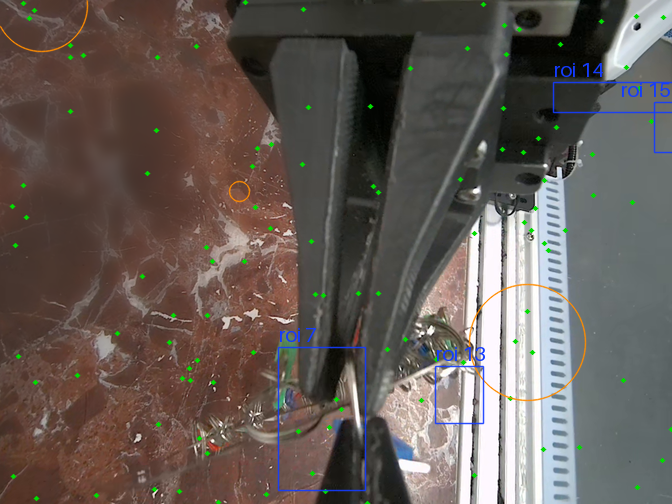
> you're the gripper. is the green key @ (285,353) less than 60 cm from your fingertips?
Yes
